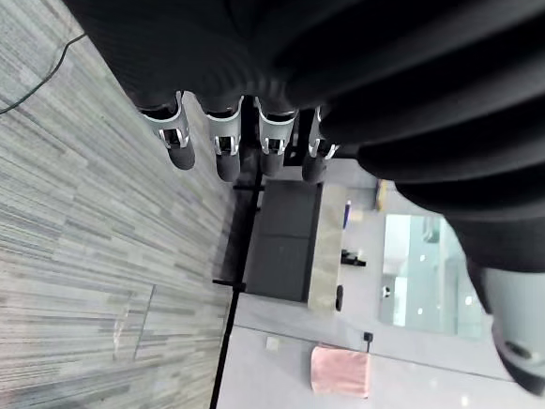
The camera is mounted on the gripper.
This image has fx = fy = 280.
How far away does the spot at pixel 78,165 sit from the point where this was shot?
=> 880 mm.
Could you estimate how far the spot at pixel 156,97 is from the camera?
=> 98 mm.
Which has the larger depth value, the spot at pixel 526,139 or the spot at pixel 303,349?
=> The spot at pixel 303,349.
In terms of distance from the camera, does the spot at pixel 377,282 exceed the spot at pixel 64,25? Answer yes or no.
=> Yes.
Say the depth of the spot at pixel 537,345.
=> 136 mm.
Compute the norm of the vector from the spot at pixel 537,345 to the spot at pixel 156,97.
=> 208 mm.
